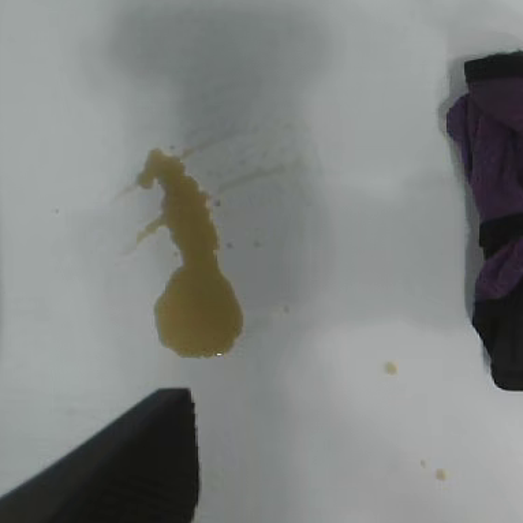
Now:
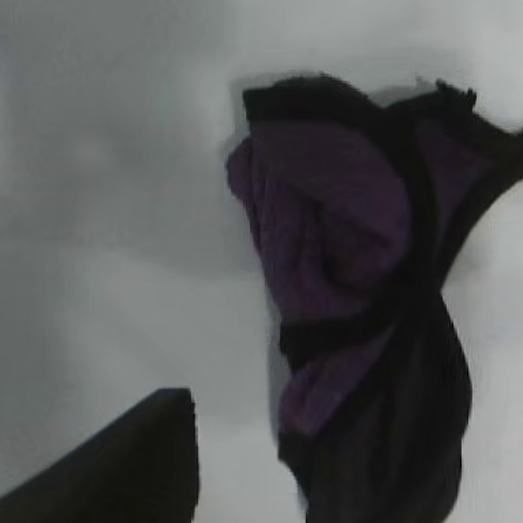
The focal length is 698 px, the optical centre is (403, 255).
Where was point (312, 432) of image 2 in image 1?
[502, 296]
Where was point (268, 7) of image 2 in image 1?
[479, 7]
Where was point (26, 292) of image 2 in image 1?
[304, 206]
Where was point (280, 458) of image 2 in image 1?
[474, 322]
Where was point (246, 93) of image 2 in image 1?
[466, 64]
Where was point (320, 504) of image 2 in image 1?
[504, 351]
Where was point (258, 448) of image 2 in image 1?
[456, 320]
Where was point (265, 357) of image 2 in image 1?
[464, 255]
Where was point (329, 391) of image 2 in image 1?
[516, 267]
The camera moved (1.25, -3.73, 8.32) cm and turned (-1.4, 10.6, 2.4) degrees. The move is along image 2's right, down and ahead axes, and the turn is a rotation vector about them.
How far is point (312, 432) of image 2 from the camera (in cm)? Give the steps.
Same point in image 1: (502, 296)
Lens distortion: small
With the camera's turn undone = (502, 296) rotated by (1.4, -10.6, -2.4) degrees = (373, 277)
Parallax in y = 277 - 432 = -155 px
Pixels from centre = 277 - 255 = 22 px
Depth = (focal length * move down - pixels from centre * move ahead) / parallax = (698 * (-3.73) - 22 * 8.32) / (-155) = (-2603.54 - 183.04) / (-155) = -2786.58 / (-155) = 18.0 cm
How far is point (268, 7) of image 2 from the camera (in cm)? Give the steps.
Same point in image 1: (479, 7)
Lens distortion: small
With the camera's turn undone = (479, 7) rotated by (1.4, -10.6, -2.4) degrees = (339, -12)
Parallax in x = 339 - 268 = 71 px
Pixels from centre = 339 - 403 = -64 px
Depth = (focal length * move right - pixels from centre * move ahead) / parallax = (698 * 1.25 - (-64) * 8.32) / 71 = (872.5 - (-532.48)) / 71 = 1404.98 / 71 = 19.8 cm
